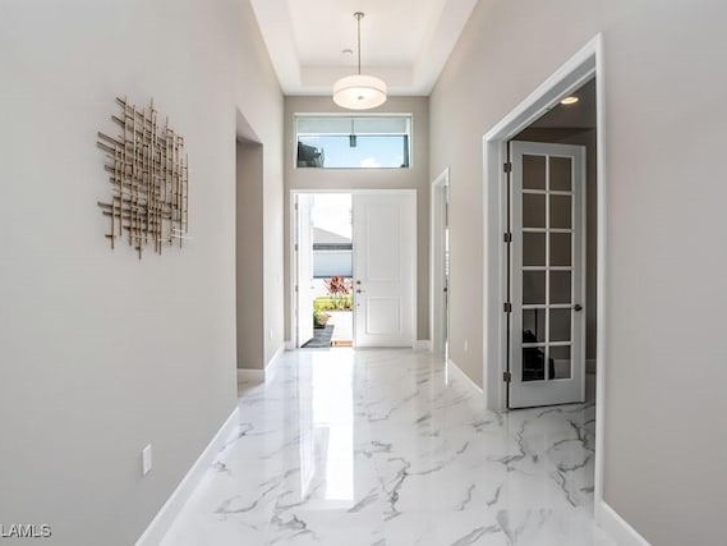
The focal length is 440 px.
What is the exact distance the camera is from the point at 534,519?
7.04ft

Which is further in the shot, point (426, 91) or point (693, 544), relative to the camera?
point (426, 91)

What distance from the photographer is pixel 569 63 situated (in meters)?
2.30

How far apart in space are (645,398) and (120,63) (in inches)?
96.2

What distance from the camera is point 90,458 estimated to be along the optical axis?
1462 millimetres

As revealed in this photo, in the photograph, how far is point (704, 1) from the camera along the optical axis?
1.45 meters

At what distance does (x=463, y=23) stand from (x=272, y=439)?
4069 millimetres

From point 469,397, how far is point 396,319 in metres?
2.36

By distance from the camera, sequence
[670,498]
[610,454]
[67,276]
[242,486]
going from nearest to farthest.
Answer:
[67,276] < [670,498] < [610,454] < [242,486]

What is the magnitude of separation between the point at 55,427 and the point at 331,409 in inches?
105

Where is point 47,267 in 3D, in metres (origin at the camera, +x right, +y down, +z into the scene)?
(-0.90, -0.01, 1.26)

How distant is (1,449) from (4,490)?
106mm

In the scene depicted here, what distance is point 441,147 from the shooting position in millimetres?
5399

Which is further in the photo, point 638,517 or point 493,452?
point 493,452

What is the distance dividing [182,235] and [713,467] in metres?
2.46

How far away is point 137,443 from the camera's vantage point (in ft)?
5.92

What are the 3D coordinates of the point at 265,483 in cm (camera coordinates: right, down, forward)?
(-56, 121, 251)

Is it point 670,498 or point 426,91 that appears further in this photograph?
point 426,91

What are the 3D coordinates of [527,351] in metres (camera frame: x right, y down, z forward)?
(1.42, 0.68, 3.76)

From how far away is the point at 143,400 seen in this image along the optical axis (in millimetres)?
1868

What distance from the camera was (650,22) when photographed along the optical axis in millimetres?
1695

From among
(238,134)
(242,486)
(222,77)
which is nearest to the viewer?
(242,486)

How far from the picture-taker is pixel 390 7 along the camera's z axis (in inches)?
170
